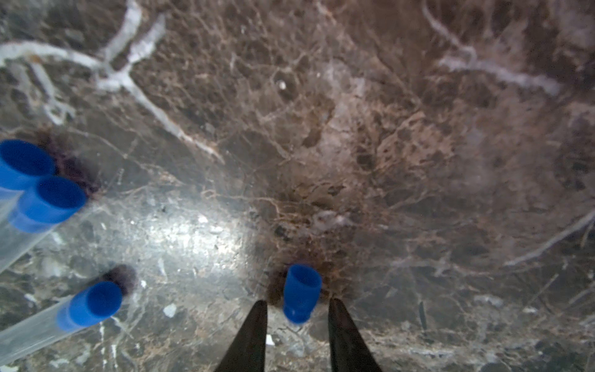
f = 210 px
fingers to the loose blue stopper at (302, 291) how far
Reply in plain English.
Right now, the loose blue stopper at (302, 291) is 17 mm from the gripper tips.

